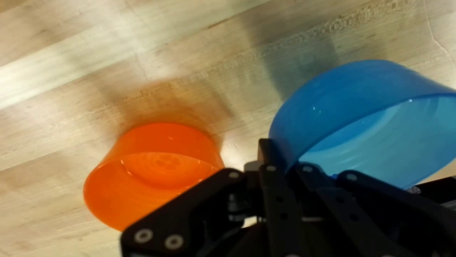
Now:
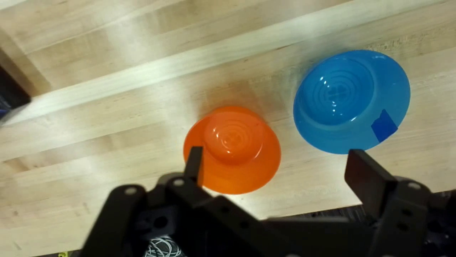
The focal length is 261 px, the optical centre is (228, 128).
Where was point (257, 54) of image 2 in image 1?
[174, 41]
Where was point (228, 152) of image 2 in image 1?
[166, 177]
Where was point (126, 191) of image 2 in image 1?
on the gripper
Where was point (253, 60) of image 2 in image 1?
[171, 51]
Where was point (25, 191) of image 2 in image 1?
out of view
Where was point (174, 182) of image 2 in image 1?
on the gripper
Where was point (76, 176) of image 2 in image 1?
out of view
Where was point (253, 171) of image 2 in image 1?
hidden
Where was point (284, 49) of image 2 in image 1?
[219, 27]
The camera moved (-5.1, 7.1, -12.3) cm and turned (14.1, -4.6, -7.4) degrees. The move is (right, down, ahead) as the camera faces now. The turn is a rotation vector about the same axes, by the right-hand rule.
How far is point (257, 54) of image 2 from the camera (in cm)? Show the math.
Same point in image 1: (174, 41)
Lens distortion: small
With the camera's turn undone = (174, 41) rotated by (-14.1, 4.6, 7.4) degrees = (205, 104)
Parallax in x = 205 − 257 = -52 px
Pixels from centre = 205 − 228 = -23 px
Depth = (focal length × move right − pixels from centre × move ahead) / parallax = (261 × (-5.1) − (-23) × (-12.3)) / (-52) = (-1331.1 − 282.9) / (-52) = -1614 / (-52) = 31.0 cm
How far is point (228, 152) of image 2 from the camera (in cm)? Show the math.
Same point in image 1: (166, 177)
Lens distortion: small
With the camera's turn undone = (166, 177) rotated by (-14.1, 4.6, 7.4) degrees = (174, 239)
Parallax in y = 239 − 152 = 87 px
Pixels from centre = 239 − 128 = 111 px
Depth = (focal length × move down − pixels from centre × move ahead) / parallax = (261 × 7.1 − 111 × (-12.3)) / 87 = (1853.1 − (-1365.3)) / 87 = 3218.4 / 87 = 37.0 cm
